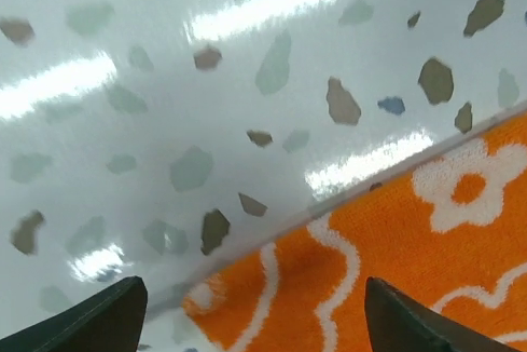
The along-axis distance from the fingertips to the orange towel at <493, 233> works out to 3.8 cm.
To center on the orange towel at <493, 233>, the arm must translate right.
